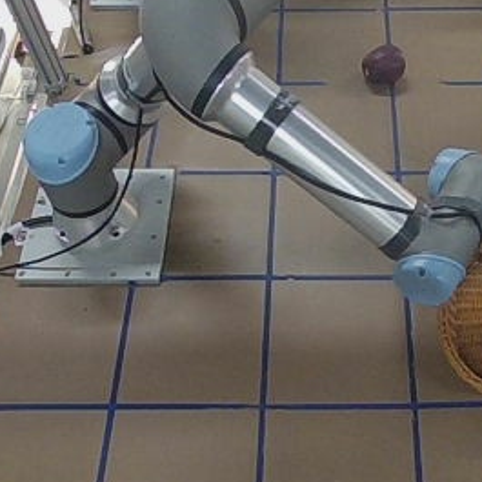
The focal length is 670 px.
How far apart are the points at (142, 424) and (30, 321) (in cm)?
28.7
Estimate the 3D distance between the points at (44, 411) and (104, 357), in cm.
12.4
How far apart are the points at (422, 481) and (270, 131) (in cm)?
56.3
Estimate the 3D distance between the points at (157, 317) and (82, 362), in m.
0.141
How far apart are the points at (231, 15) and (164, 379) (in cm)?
58.4
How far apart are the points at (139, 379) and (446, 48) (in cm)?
97.3
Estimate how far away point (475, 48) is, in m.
1.478
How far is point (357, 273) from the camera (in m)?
1.187
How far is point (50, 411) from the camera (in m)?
1.061
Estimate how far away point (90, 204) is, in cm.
110.0
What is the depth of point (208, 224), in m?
1.245
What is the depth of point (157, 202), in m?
1.254
